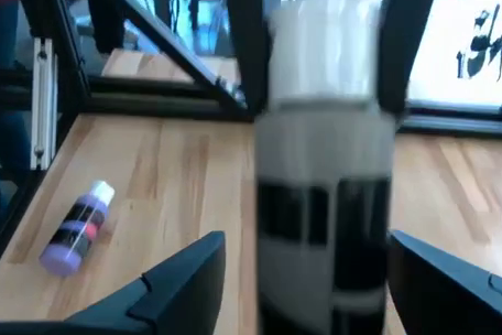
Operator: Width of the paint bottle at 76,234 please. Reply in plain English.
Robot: The true width of the paint bottle at 76,234 is 3.2 centimetres.
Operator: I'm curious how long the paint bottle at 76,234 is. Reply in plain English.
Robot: End to end, the paint bottle at 76,234 spans about 10.3 centimetres.
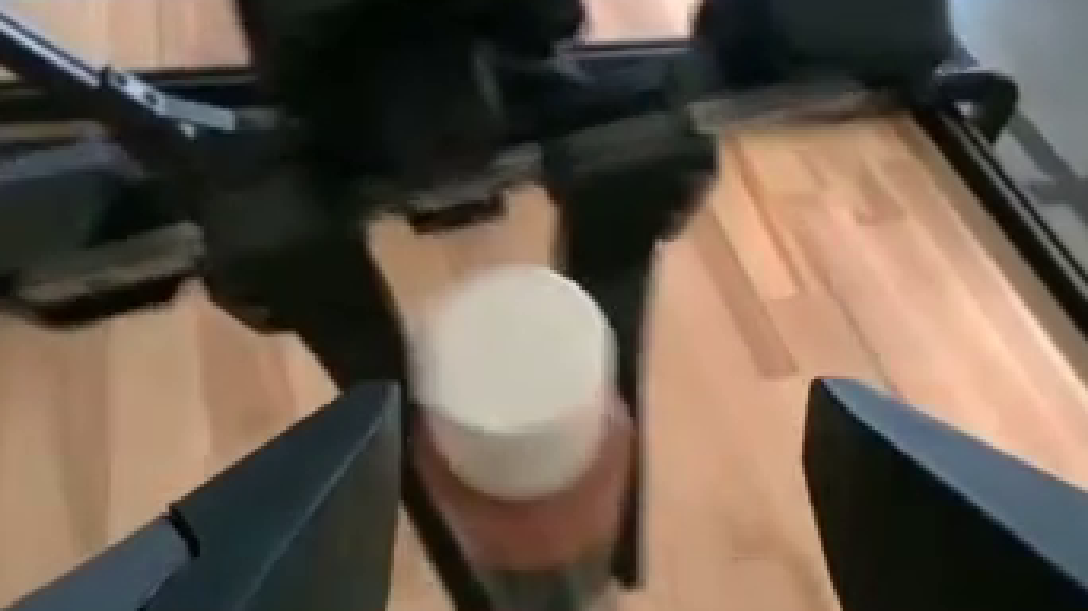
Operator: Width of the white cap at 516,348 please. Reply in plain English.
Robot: The true width of the white cap at 516,348 is 2.6 centimetres.
